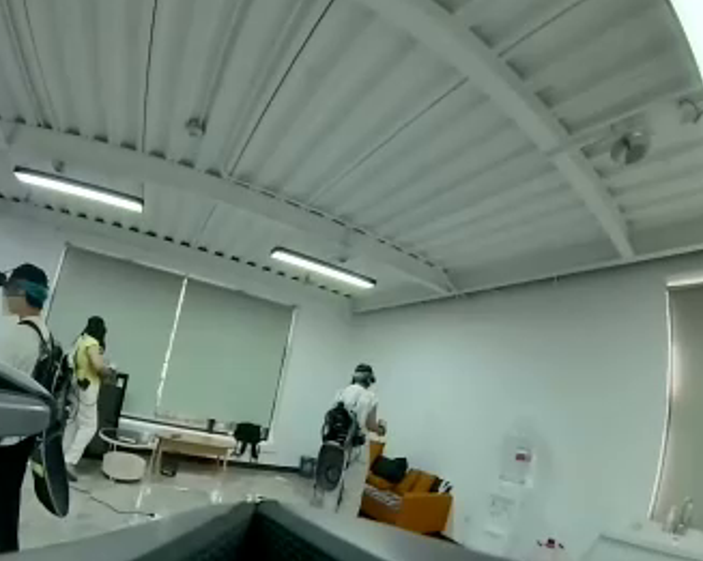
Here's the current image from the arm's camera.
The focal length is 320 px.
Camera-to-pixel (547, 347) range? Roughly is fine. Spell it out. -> Three hundred nineteen centimetres.
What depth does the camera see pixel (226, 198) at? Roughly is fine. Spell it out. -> Two hundred seventy-six centimetres.
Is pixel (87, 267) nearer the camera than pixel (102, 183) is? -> No.
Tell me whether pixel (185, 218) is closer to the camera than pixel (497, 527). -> No.
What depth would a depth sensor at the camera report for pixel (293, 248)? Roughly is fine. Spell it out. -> Four hundred fifteen centimetres.
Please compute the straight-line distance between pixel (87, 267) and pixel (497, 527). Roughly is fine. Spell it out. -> Five hundred eighty-four centimetres.
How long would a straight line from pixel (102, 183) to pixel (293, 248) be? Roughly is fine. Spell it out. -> Two hundred thirty-nine centimetres.
